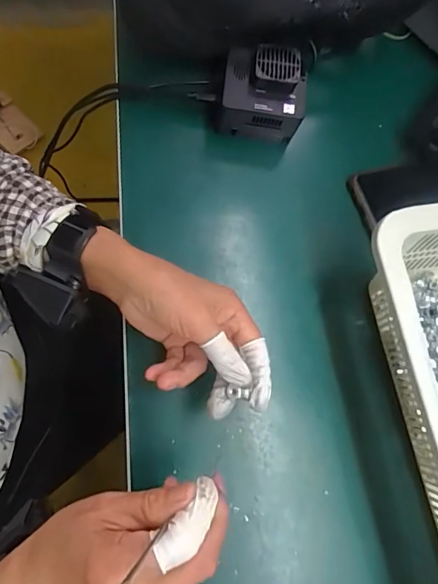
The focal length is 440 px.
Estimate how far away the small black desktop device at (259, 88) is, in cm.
42.4
